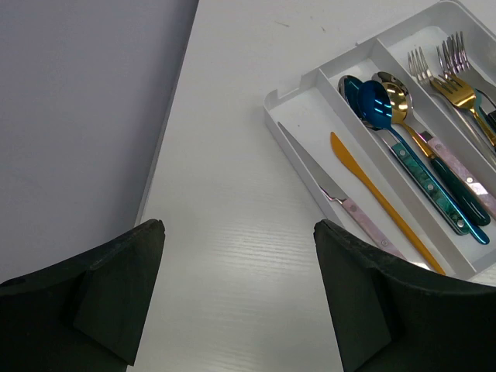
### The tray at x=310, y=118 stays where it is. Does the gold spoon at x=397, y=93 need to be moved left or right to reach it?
Left

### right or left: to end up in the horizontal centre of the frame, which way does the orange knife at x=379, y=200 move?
Left

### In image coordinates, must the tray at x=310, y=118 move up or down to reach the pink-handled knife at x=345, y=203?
Down

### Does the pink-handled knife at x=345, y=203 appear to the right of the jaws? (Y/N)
Y

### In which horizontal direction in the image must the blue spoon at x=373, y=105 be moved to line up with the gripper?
Left

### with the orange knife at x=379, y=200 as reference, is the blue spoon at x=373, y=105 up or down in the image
Up

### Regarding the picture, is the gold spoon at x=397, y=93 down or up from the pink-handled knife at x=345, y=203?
Up

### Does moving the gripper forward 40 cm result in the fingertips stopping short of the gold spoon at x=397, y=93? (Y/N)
N

